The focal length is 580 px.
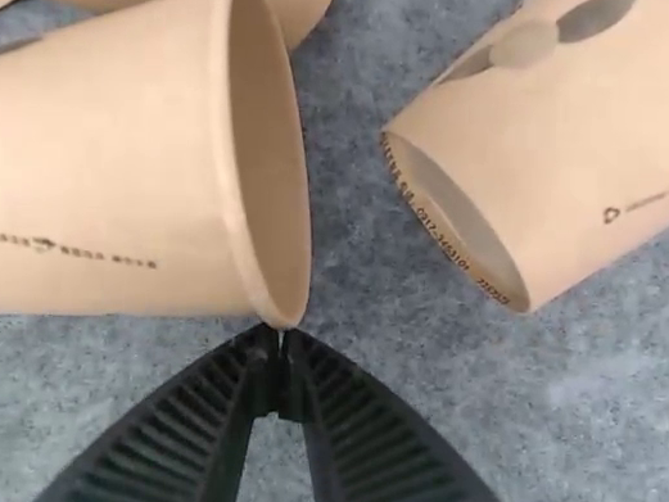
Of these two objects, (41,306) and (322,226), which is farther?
(322,226)

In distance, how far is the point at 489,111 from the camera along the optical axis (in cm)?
11.5

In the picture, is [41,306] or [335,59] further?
[335,59]

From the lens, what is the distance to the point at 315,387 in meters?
0.110

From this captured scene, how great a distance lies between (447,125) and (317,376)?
5.7 centimetres

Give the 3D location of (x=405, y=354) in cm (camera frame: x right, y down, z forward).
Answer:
(1.9, 2.8, 15.6)

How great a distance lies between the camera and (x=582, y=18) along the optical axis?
0.375 feet

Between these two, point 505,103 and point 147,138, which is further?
point 505,103

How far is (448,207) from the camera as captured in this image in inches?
5.69

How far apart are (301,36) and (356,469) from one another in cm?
9.5

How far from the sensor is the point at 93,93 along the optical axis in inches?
3.52

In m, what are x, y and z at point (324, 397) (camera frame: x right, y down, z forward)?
(-0.002, 0.027, 0.108)

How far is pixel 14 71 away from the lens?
9.6 cm

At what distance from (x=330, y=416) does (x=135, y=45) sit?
0.228 ft

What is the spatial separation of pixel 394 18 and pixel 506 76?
7.3 centimetres

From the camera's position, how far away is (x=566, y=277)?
11.8 centimetres

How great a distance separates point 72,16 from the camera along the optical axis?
0.172 metres

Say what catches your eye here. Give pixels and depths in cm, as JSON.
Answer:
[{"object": "paper cup", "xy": [67, 188], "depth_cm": 9.0}]
